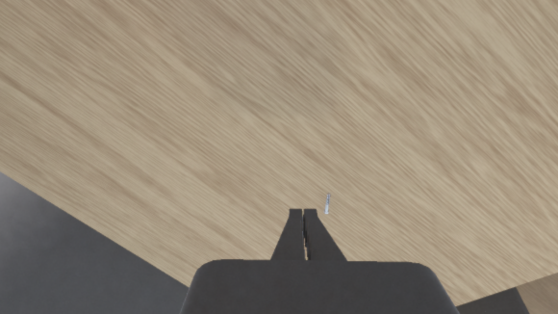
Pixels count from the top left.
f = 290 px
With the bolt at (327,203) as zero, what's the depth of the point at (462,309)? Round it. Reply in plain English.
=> Subtracting the depth of the bolt at (327,203) from that of the point at (462,309) gives 103 cm.
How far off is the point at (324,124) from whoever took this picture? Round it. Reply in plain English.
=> The photo places the point at (324,124) at a depth of 30 cm.
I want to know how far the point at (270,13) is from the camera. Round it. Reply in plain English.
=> Measured from the camera, the point at (270,13) is 25 cm away.
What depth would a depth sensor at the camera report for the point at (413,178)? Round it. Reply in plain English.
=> The point at (413,178) sits 31 cm from the camera.
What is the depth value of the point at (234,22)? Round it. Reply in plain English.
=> The photo places the point at (234,22) at a depth of 26 cm.
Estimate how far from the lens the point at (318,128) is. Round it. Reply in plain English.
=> Looking through the camera, the point at (318,128) is about 30 cm away.
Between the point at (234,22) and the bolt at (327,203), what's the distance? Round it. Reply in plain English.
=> The real-world distance between the point at (234,22) and the bolt at (327,203) is approximately 22 cm.
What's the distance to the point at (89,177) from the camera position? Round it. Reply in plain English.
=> Looking through the camera, the point at (89,177) is about 42 cm away.
